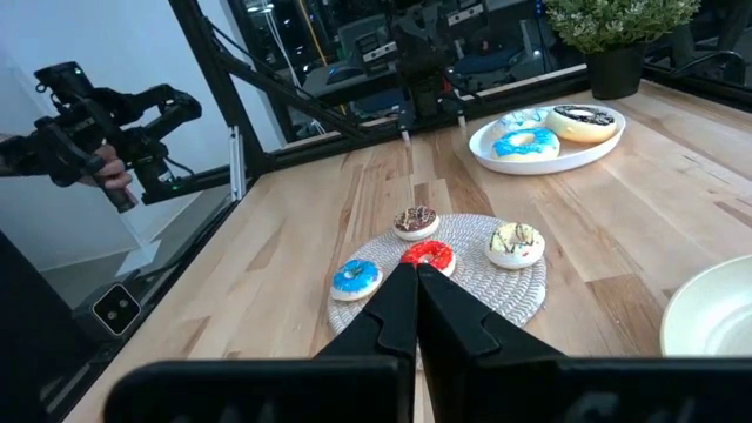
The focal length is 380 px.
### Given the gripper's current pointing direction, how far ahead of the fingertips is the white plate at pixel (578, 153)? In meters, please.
Something like 0.332m.

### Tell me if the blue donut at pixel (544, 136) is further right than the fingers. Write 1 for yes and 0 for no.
1

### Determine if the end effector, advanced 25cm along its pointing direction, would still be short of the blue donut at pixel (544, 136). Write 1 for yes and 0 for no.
1

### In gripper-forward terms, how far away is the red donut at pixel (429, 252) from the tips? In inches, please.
About 8.2in.

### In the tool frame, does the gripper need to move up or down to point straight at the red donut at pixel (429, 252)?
The gripper should go down.

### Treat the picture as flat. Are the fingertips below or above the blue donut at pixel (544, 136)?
The fingertips appear below the blue donut at pixel (544, 136) in the picture.

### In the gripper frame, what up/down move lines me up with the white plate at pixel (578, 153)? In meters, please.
Go 0.032m down.

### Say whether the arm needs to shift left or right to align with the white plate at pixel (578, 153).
From what I can see, right.

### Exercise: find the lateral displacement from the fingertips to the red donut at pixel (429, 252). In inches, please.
Estimate: 1.2in right.

